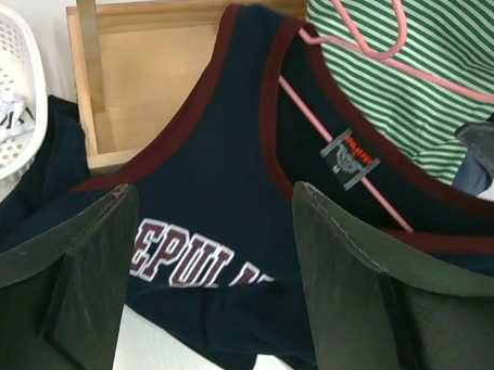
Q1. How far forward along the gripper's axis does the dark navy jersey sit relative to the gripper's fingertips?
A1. 9.5 centimeters

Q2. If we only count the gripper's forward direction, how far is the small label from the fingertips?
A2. 14.0 centimeters

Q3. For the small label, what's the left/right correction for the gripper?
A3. 11.6 centimeters to the right

